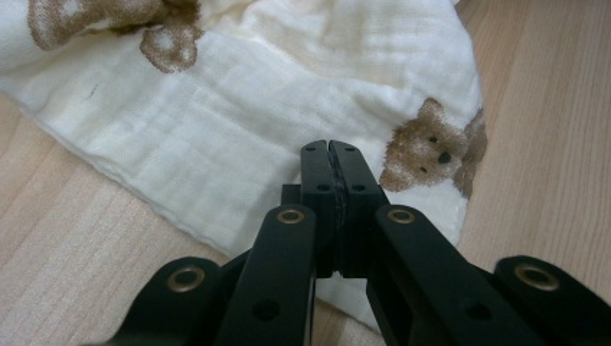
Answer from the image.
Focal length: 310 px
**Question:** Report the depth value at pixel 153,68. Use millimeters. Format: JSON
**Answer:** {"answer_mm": 100}

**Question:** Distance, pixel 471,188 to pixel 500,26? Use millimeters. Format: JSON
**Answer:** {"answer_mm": 89}

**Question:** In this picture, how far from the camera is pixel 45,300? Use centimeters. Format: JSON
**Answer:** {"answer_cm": 8.8}

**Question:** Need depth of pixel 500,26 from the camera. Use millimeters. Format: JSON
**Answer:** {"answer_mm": 150}

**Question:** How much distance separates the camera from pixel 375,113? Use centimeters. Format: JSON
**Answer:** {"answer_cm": 10.3}

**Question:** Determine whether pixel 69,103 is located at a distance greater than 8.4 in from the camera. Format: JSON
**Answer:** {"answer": false}

